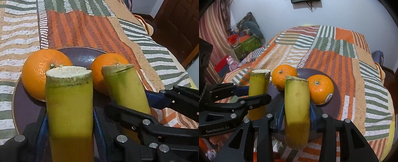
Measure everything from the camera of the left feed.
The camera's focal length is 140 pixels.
Operator: Judge whether the point at (x=43, y=35) lies more than 38 cm away from the camera. Format: JSON
Robot: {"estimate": false}
Operator: how far is it the point at (x=43, y=35) to the point at (x=185, y=54)
[centimetres] Roughly is fine. Format: JSON
Robot: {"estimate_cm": 198}
Operator: Is the point at (x=133, y=154) at a shallower depth than the point at (x=185, y=54)? Format: JSON
Robot: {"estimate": true}
